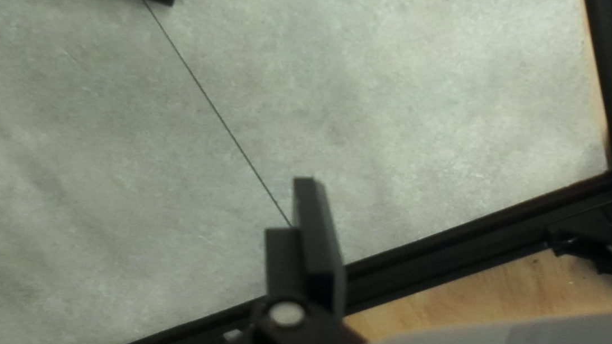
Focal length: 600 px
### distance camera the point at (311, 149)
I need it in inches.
Roughly 11.2 inches from the viewpoint.

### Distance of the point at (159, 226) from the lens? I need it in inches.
11.9 inches.

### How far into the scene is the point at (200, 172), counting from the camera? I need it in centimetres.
28.6 centimetres, roughly.

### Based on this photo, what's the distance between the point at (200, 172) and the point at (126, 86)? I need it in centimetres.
My estimate is 5.4 centimetres.

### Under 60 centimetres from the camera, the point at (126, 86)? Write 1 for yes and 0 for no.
1

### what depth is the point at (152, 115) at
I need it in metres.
About 0.266 metres from the camera.

